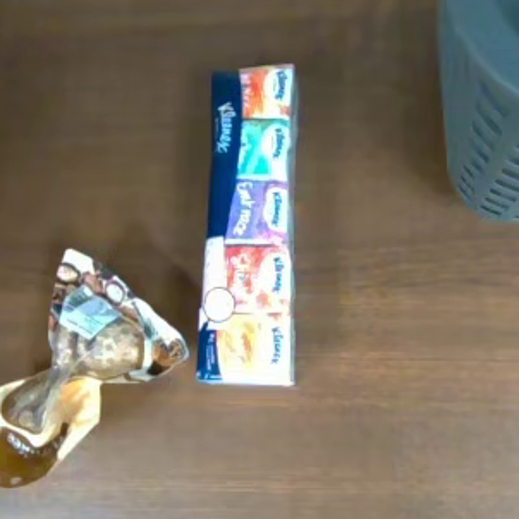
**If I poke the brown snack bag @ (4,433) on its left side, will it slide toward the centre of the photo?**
yes

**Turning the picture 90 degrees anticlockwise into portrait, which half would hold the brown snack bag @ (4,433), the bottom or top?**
bottom

